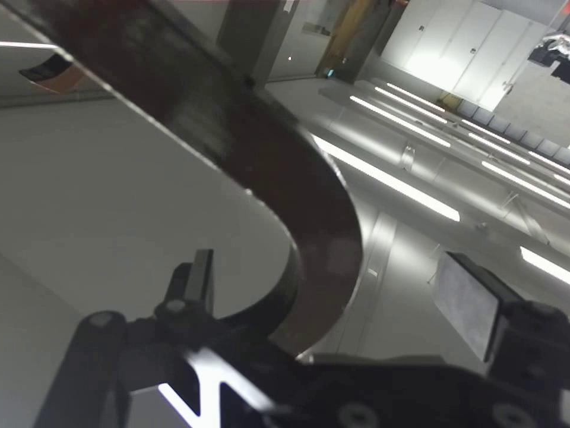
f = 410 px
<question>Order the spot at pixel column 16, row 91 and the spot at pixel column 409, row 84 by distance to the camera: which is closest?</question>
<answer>The nearer to the camera, of the spot at pixel column 16, row 91 and the spot at pixel column 409, row 84, is the spot at pixel column 16, row 91.</answer>
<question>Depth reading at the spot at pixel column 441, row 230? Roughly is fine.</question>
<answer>The spot at pixel column 441, row 230 is at a depth of 2.7 m.</answer>
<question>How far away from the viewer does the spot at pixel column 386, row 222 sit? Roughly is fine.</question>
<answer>Measured from the camera, the spot at pixel column 386, row 222 is 3.6 m away.</answer>
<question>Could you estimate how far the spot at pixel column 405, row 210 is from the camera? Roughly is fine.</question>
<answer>The spot at pixel column 405, row 210 has a depth from the camera of 2.8 m.</answer>
